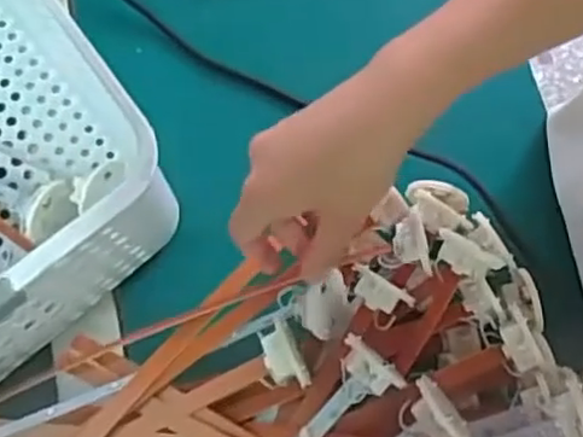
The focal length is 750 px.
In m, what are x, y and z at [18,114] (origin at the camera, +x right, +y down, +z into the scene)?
(-0.176, -0.071, 0.517)

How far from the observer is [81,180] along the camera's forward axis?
18.59 inches

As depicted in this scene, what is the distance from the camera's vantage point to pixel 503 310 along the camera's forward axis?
394 millimetres

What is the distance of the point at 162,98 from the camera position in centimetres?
51.8

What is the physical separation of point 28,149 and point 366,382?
0.27m

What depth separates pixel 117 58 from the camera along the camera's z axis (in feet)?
1.72

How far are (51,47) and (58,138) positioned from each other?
6.6 cm

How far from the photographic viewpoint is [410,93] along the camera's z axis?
331mm

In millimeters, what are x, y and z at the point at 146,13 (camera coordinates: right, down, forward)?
(-100, -145, 535)

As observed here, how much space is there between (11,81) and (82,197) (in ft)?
0.39

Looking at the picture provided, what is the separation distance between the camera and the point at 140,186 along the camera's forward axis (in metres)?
0.37

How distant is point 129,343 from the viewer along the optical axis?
433mm

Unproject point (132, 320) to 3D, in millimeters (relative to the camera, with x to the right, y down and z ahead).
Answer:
(-92, 59, 475)

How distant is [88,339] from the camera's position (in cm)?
45.0

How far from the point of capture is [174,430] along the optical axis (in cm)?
42.1

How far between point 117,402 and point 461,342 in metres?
0.19
